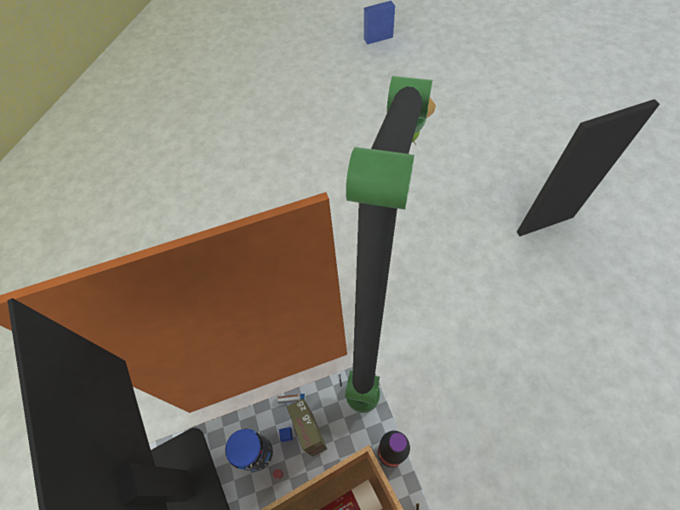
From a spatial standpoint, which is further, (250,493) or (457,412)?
(457,412)

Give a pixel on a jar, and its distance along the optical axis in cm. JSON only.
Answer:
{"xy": [248, 450], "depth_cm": 84.6}

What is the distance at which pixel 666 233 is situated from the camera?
2177 mm

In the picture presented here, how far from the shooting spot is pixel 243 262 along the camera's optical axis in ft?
3.313

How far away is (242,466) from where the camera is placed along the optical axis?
0.834 meters

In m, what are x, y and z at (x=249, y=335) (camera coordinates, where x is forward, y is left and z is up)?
(1.378, 0.292, -0.261)

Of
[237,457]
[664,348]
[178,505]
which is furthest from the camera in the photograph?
[664,348]

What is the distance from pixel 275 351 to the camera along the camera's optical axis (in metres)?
1.584

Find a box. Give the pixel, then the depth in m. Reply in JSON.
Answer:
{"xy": [306, 427], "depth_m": 0.827}

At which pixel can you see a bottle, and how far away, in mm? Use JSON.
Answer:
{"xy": [393, 449], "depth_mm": 750}

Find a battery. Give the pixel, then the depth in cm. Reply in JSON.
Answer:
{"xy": [290, 398], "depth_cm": 100.6}

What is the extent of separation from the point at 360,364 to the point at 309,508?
366mm

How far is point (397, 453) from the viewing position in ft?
2.576

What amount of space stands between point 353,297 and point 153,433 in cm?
106.4

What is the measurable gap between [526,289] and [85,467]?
6.331ft

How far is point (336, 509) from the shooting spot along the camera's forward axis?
2.808 ft

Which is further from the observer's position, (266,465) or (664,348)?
(664,348)

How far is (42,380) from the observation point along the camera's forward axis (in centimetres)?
63.7

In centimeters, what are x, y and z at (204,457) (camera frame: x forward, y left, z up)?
(96.0, 30.6, -45.9)

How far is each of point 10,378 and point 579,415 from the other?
2.539 metres

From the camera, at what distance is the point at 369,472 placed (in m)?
0.936
